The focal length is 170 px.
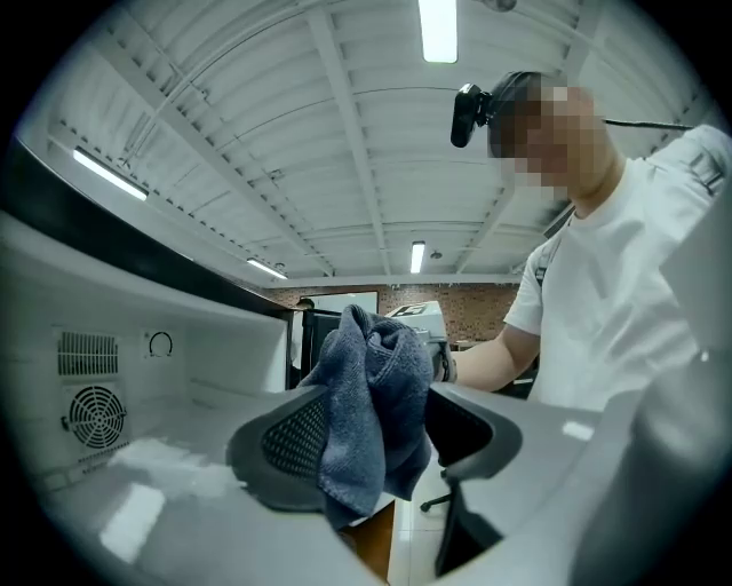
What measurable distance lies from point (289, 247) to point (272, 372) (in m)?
3.56

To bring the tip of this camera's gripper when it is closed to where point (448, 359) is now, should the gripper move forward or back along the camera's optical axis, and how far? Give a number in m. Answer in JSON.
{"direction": "forward", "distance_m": 0.078}

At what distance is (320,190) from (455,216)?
192.2cm

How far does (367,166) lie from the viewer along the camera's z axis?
147.7 cm

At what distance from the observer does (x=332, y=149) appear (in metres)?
1.39

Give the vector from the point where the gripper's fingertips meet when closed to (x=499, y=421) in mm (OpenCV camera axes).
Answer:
(43, -3, -58)

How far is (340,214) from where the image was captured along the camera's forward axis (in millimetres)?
2414

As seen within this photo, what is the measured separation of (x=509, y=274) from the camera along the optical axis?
11.135 feet

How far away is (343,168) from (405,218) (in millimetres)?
1147

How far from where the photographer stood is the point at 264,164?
1453mm

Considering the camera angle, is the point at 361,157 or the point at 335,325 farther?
the point at 361,157

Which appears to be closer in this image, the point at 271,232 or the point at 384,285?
the point at 271,232

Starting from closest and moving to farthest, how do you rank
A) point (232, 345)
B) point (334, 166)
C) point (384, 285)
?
point (232, 345)
point (334, 166)
point (384, 285)

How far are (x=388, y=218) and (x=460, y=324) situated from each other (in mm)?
2602

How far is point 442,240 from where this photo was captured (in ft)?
9.55

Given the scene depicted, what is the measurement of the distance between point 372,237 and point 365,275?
142.4cm

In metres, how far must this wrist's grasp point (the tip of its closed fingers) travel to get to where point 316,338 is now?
0.18

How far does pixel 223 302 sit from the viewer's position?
119mm

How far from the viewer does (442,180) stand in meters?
1.70

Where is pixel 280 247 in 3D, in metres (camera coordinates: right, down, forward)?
(-1.900, -1.020, 3.217)

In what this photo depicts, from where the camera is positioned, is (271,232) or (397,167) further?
(271,232)

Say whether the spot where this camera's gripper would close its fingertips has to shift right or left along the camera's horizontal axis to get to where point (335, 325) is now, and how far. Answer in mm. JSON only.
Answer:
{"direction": "left", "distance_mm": 72}

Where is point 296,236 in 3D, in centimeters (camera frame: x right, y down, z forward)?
(-136.9, -109.2, 283.6)

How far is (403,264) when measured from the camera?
12.756ft

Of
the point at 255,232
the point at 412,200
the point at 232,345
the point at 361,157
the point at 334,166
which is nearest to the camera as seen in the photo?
the point at 232,345

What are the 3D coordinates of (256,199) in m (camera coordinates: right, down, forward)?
(-1.558, -1.307, 1.865)

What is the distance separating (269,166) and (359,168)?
41.30 inches
